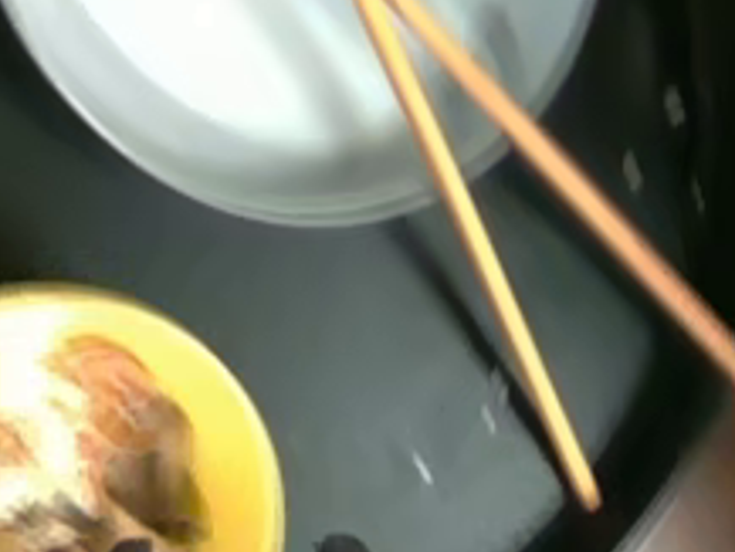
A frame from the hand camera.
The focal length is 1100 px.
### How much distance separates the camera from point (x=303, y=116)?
0.323 m

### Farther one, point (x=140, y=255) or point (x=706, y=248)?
point (x=706, y=248)

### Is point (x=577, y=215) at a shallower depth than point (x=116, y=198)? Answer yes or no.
no

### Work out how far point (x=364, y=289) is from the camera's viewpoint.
0.343 m

